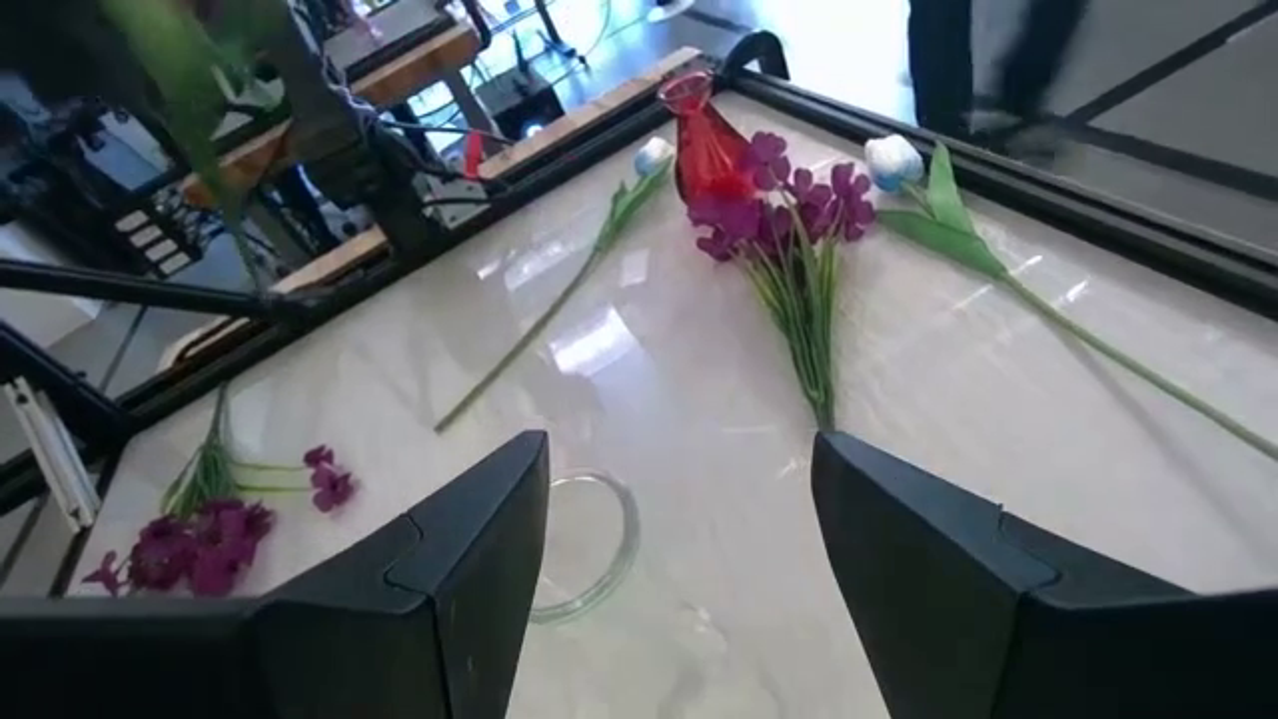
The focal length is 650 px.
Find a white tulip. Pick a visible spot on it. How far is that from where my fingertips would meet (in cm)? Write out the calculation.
Where the fingertips would meet: pixel (698, 464), depth ≈ 10.9 cm
White tulip: pixel (893, 160), depth ≈ 43.4 cm
Ahead = object depth - fingertip depth = 43.4 - 10.9 = 32.5 cm
Right of the fingertips ≈ 16.3 cm
Down from the fingertips ≈ -14.8 cm
Distance = √(ahead² + right² + down²) = √(32.5² + 16.3² + (-14.8)²) = 39.3 cm
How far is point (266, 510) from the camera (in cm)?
46.5
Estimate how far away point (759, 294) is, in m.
0.437
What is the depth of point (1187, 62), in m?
1.796
